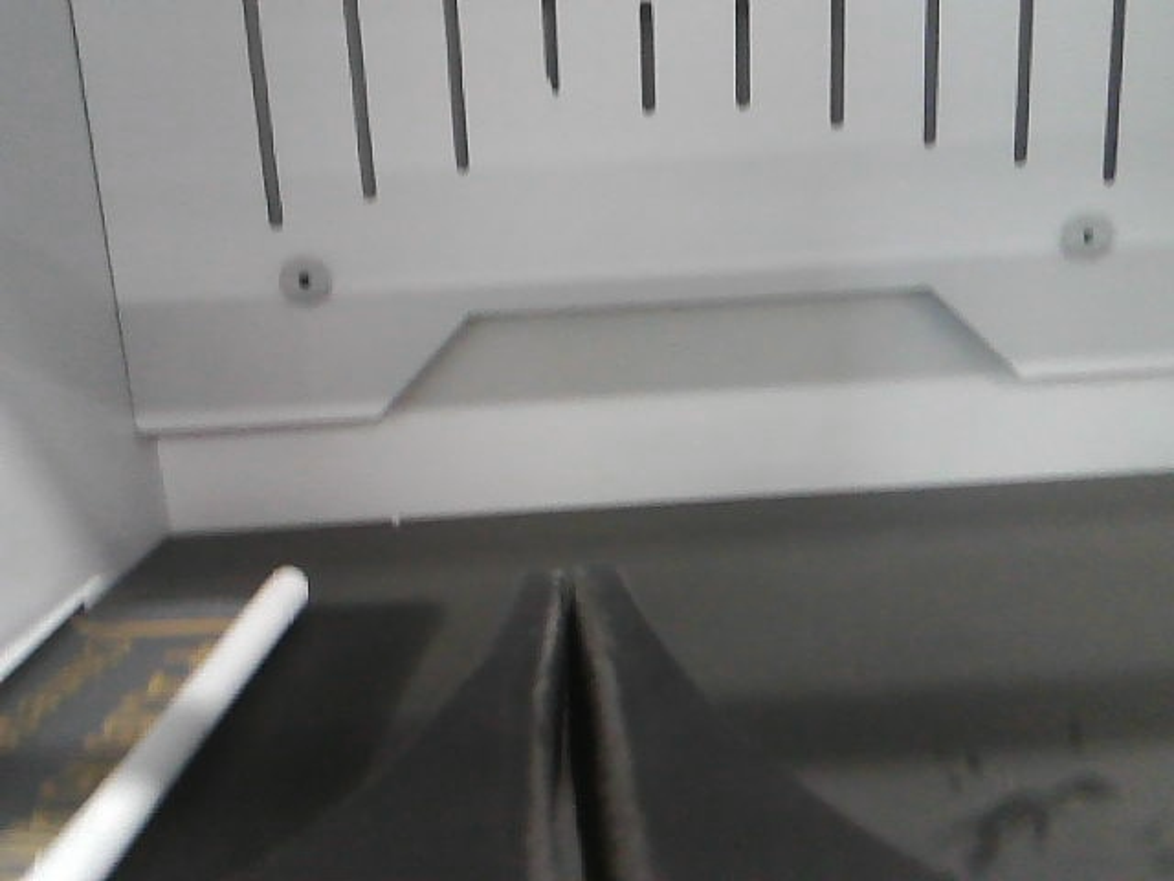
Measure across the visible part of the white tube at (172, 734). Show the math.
Physical size ≈ 3.1 cm
Edges: (156, 720), (194, 752)
Apparent size = √((194 - 156)² + (752 - 720)²) = 50 px
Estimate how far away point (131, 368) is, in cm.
95.8
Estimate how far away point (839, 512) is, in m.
0.98
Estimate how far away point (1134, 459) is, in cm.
105.5
